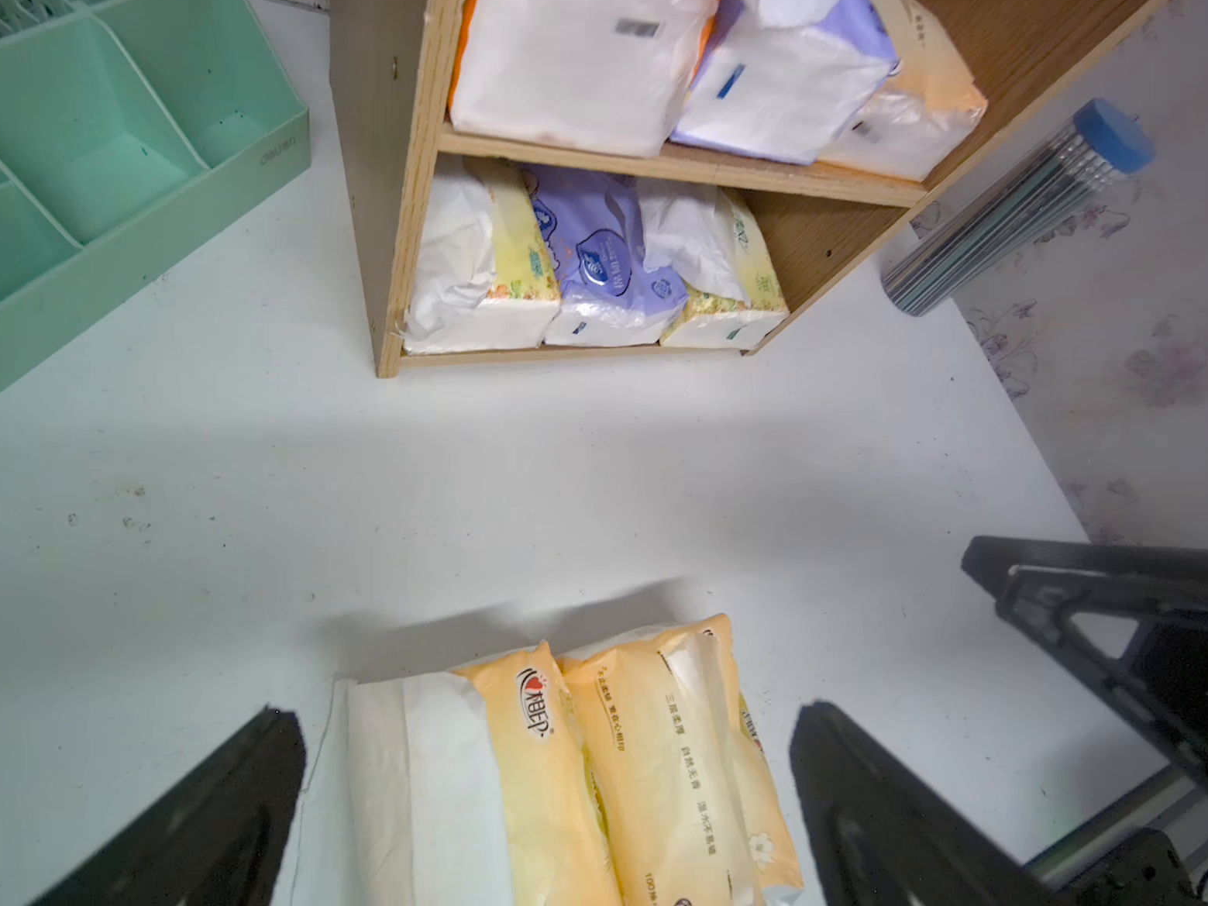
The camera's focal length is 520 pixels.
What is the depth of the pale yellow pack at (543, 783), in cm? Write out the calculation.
Actual size ≈ 3.9 cm
Opposite edges: (503, 794), (586, 772)
Size in pixels = √((586 − 503)² + (794 − 772)²) = 86 px
Distance from the camera = focal length × actual size ÷ size in pixels = 520 × 3.9 ÷ 86 = 23.6 cm
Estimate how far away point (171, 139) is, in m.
0.296
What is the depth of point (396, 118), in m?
0.209
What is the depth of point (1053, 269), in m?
0.624
